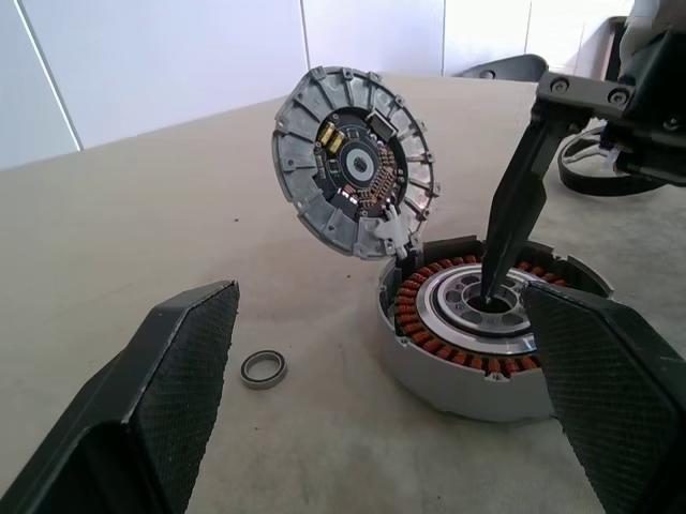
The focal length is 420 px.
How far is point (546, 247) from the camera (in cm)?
18.5
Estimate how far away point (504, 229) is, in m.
0.159
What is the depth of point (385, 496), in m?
0.138
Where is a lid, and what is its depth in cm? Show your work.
Location: (354, 160)
Edge pixels: (289, 96), (421, 228)
Apparent span = √((421 - 289)² + (228 - 96)²) = 187 px
Physical span ≈ 8.0 cm
Distance from the camera = focal length · physical span / apparent span = 420 · 8.0 / 187 = 18.0 cm
